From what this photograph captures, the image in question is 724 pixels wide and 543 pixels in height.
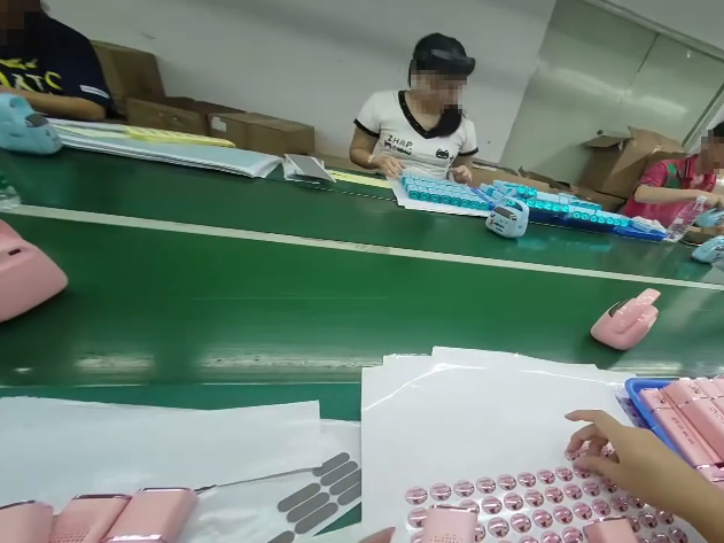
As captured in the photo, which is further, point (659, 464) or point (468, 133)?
point (468, 133)

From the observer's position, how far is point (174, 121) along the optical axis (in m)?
2.495

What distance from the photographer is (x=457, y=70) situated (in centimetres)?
120.1

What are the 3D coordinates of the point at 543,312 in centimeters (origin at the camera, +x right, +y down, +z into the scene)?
(77.5, 22.1, 141.4)

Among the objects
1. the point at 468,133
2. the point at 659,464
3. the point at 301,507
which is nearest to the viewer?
the point at 659,464

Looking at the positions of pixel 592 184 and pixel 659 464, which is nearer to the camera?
pixel 659 464

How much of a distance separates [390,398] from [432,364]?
81 millimetres

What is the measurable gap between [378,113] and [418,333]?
1129 mm

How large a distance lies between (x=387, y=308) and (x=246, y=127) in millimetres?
1654

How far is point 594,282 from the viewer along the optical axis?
1.281m

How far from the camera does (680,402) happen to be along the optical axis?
30.2 cm

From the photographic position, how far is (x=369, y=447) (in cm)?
30.5

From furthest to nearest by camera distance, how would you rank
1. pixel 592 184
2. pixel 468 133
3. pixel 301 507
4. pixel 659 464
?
pixel 592 184
pixel 468 133
pixel 301 507
pixel 659 464

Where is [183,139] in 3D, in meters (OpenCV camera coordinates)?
(-0.434, -0.442, 1.254)

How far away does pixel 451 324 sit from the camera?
1.599 metres

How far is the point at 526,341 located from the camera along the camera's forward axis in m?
1.524

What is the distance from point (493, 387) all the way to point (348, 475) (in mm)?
190

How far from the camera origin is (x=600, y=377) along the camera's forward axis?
0.379 m

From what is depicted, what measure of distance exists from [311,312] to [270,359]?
1.251 m

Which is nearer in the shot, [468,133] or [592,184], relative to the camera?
[468,133]

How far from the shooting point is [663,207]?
1.433 meters

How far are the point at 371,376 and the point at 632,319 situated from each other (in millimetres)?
385

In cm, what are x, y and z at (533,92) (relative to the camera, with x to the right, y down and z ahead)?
(128.4, -178.0, 276.3)
